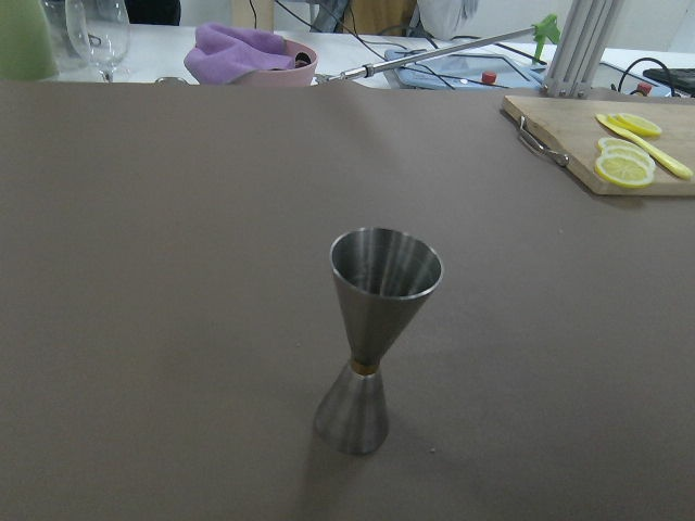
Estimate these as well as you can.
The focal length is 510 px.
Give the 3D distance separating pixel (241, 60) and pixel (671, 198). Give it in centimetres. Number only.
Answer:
58.7
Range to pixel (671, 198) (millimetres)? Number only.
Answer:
543
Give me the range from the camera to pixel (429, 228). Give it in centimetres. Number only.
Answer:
44.3
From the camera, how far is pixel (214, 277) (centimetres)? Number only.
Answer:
36.0
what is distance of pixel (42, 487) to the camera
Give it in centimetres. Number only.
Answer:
23.2
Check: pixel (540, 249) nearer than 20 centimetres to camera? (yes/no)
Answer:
No
